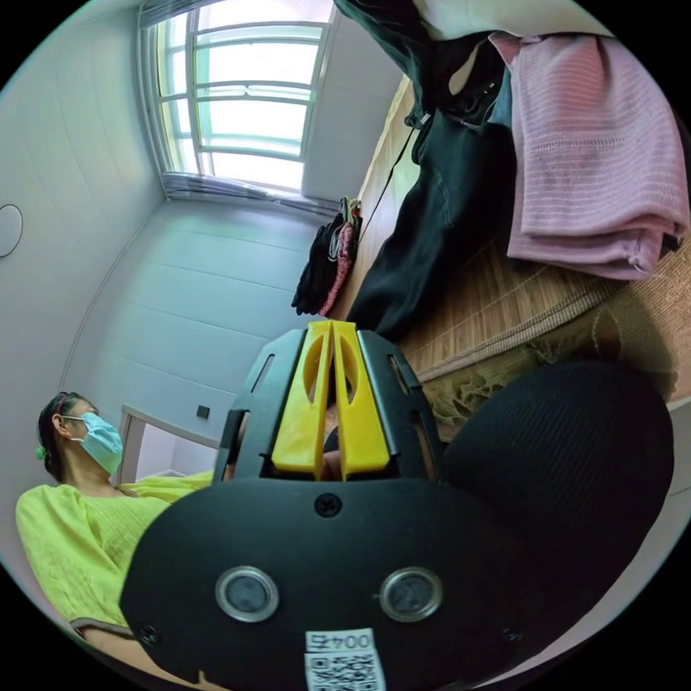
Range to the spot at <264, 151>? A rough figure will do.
6 ft.
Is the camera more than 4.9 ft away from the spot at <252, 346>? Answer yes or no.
Yes.
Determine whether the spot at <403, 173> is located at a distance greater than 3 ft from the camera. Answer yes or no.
No.
